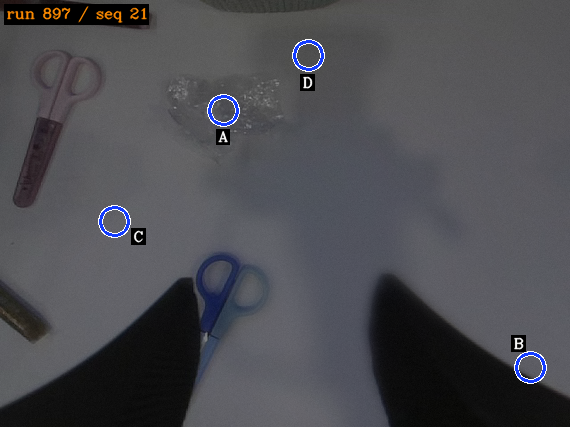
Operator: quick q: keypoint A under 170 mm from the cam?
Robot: No.
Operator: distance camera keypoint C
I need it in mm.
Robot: 327
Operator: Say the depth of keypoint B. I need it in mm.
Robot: 300
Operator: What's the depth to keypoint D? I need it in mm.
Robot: 334
